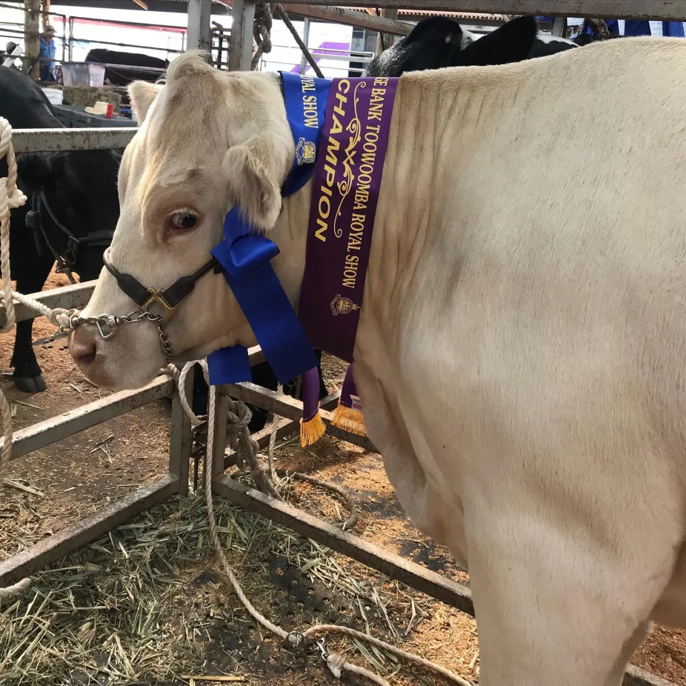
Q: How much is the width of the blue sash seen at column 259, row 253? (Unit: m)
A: 0.09 meters
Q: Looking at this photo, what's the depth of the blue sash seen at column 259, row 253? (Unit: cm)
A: 153 centimeters
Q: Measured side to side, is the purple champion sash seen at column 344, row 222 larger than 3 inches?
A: yes
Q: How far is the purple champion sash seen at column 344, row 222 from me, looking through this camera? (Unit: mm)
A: 1564 millimeters
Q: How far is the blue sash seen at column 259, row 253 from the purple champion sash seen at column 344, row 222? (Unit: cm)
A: 14 centimeters
